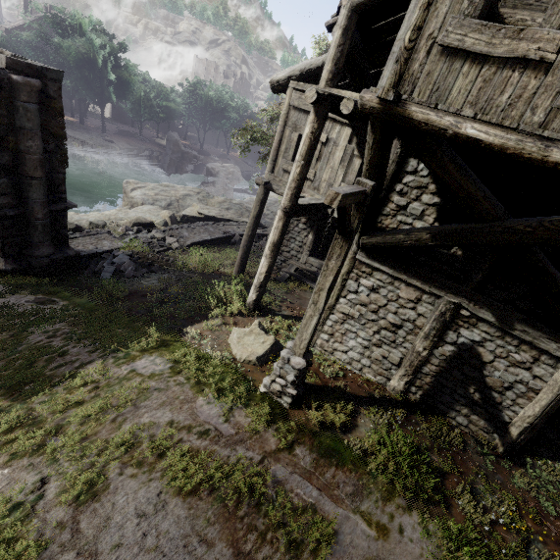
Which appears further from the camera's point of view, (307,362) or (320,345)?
(320,345)

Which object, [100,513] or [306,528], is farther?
[306,528]

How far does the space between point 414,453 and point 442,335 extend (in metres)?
2.58

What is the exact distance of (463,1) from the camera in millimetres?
4028

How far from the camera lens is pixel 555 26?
3603mm

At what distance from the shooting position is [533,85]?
3.81 meters

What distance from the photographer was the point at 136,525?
13.2 feet

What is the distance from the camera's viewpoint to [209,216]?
868 inches

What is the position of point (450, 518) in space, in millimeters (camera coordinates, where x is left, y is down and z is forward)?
(-2918, 4074, 5153)

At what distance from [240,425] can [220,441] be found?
1.64 feet

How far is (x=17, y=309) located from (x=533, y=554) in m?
11.6

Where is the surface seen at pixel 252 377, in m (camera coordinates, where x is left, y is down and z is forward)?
(0.64, 2.30, 7.34)

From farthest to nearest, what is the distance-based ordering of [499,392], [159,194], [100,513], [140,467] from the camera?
[159,194], [499,392], [140,467], [100,513]

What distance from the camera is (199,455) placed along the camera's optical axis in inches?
196

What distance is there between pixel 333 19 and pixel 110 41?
5030 cm

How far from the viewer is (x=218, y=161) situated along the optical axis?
209 feet

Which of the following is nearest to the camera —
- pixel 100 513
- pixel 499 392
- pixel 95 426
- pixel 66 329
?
pixel 100 513

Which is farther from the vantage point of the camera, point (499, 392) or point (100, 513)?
point (499, 392)

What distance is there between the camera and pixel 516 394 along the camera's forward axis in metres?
6.35

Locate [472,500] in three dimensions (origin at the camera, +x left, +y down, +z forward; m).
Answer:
(-3.53, 4.05, 5.53)

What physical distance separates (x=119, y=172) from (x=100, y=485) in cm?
3959

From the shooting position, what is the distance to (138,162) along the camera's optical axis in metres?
43.0

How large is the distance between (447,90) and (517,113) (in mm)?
916
